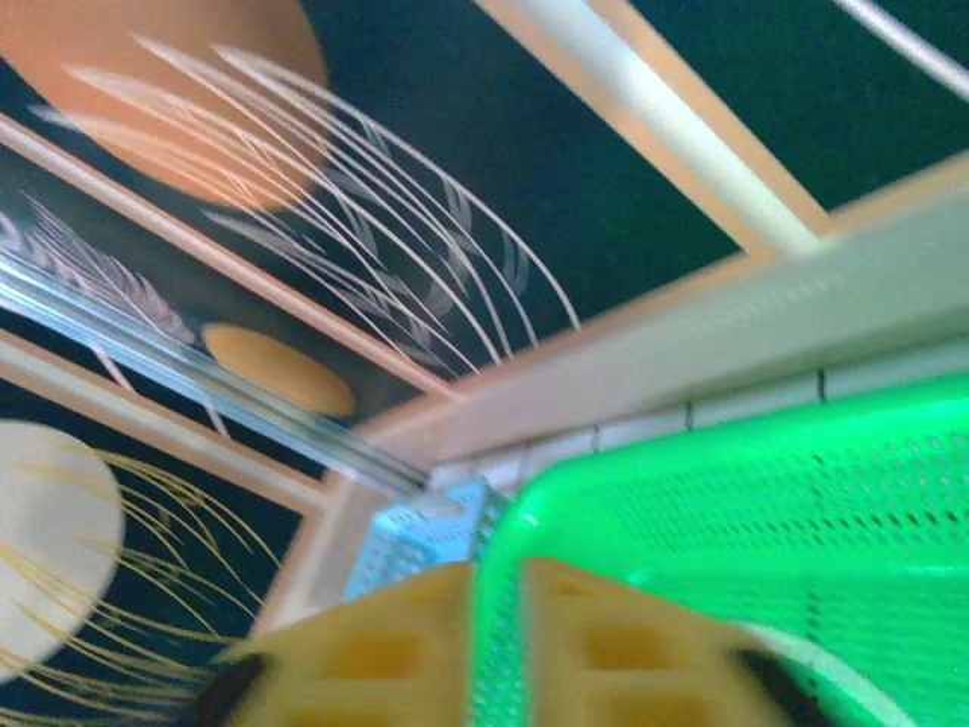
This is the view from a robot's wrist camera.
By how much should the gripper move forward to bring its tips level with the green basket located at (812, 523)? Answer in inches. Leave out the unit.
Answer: 6.3
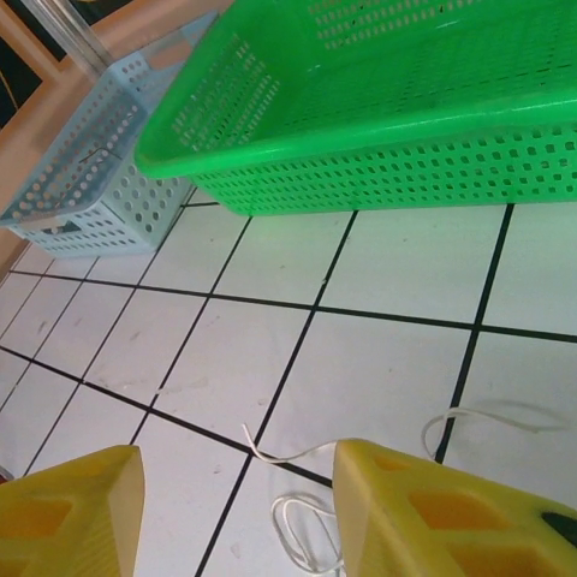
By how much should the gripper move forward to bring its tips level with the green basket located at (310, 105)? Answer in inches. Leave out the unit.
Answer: 16.3
